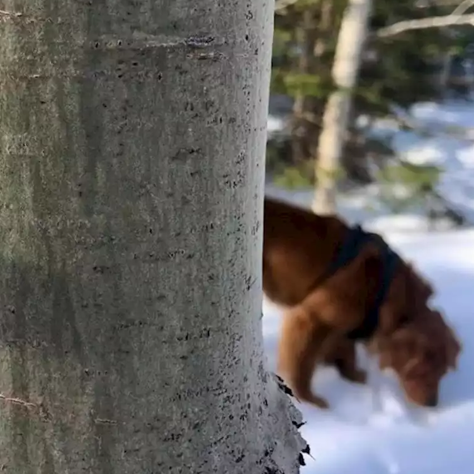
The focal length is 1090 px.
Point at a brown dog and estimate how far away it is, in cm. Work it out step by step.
Pixel: (350, 306)
Opposite edges: (265, 228), (439, 385)
Size in pixels = sqrt((439 - 265)^2 + (385 - 228)^2) = 234 px
Physical size: about 66.8 cm
Distance = focal length * physical size / size in pixels = 1090 * 66.8 / 234 = 311.2 cm
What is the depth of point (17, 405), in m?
1.198
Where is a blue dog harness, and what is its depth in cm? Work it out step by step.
Pixel: (386, 274)
Opposite edges: (359, 225), (370, 337)
Size in pixels = sqrt((370 - 359)^2 + (337 - 225)^2) = 113 px
Physical size: about 32.2 cm
Distance = focal length * physical size / size in pixels = 1090 * 32.2 / 113 = 310.6 cm
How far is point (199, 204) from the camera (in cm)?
119.8
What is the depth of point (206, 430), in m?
1.225
